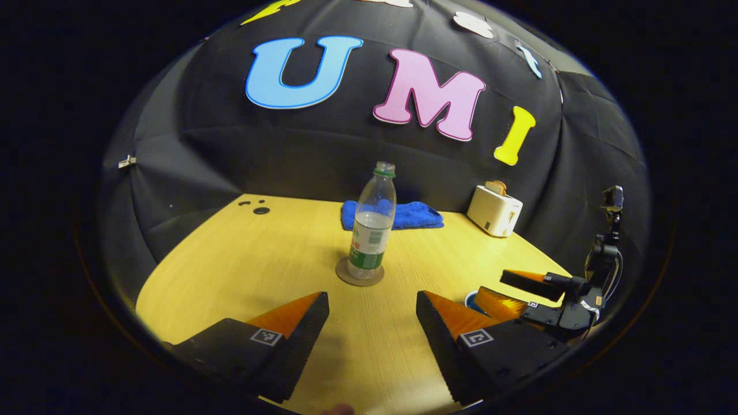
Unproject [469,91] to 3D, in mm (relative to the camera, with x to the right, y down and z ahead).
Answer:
(333, -449, 422)

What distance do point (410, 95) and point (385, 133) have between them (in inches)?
6.29

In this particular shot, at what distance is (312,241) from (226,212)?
0.32 m

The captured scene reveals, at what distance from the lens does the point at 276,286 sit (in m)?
0.28

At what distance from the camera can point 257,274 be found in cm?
28.5

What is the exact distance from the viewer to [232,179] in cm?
51.9

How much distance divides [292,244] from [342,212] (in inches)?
7.89

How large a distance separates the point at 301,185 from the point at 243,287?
41.7cm

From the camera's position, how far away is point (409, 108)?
46.2cm

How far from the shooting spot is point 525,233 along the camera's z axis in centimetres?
65.7

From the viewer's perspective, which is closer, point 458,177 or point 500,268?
point 500,268

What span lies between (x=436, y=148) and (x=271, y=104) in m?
0.54

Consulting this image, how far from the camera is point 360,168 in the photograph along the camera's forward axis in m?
0.57

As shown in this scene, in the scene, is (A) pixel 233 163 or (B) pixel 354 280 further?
(A) pixel 233 163

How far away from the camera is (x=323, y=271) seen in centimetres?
33.7

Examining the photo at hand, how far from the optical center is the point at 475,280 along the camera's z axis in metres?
0.35

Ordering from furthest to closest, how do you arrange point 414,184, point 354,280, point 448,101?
1. point 414,184
2. point 448,101
3. point 354,280

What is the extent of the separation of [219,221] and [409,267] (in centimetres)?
52.6

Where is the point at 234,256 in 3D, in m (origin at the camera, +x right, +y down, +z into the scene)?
(-0.288, 0.112, 0.305)

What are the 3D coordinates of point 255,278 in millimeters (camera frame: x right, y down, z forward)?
(-212, 143, 276)

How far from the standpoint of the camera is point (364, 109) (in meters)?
0.46

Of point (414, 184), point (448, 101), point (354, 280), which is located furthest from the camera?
point (414, 184)
